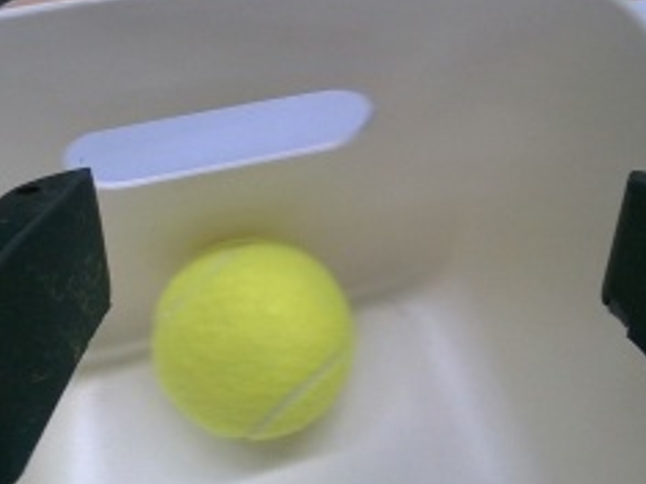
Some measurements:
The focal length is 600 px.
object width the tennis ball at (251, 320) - 6.2 centimeters
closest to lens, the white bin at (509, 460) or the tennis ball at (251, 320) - The tennis ball
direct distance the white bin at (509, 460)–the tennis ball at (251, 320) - 11.2 centimeters
